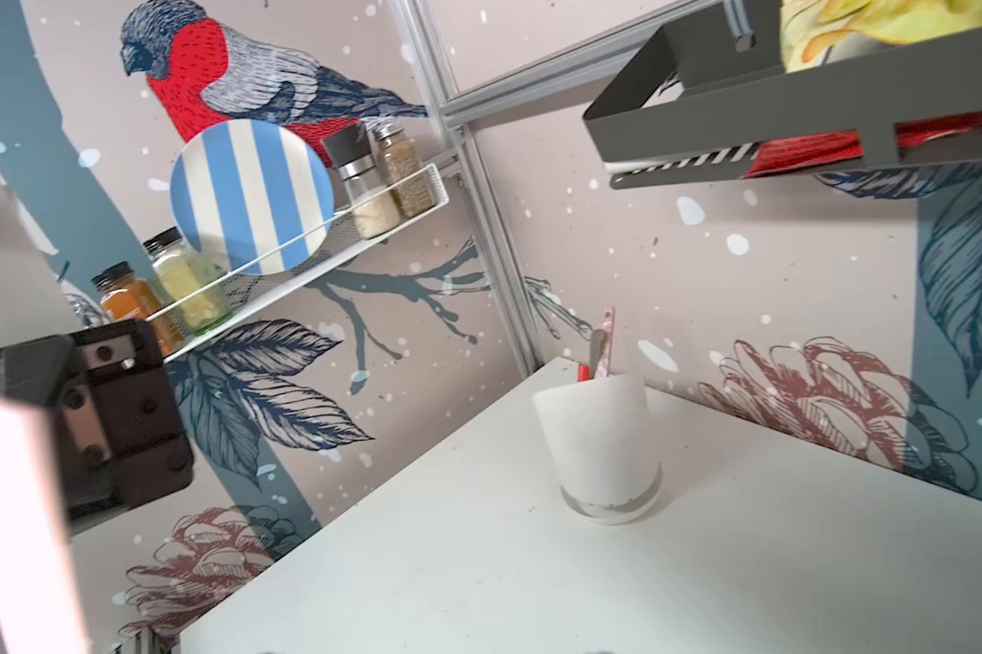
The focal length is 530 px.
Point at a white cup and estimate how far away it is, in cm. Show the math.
Pixel: (593, 416)
Edge pixels: (554, 463), (656, 440)
Apparent size = √((656 − 554)² + (463 − 440)²) = 105 px
Physical size ≈ 10.6 cm
Depth = focal length × physical size ÷ apparent size = 530 × 10.6 ÷ 105 = 53.5 cm
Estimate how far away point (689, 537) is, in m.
0.54
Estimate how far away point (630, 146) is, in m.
0.40
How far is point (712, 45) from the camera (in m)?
0.42
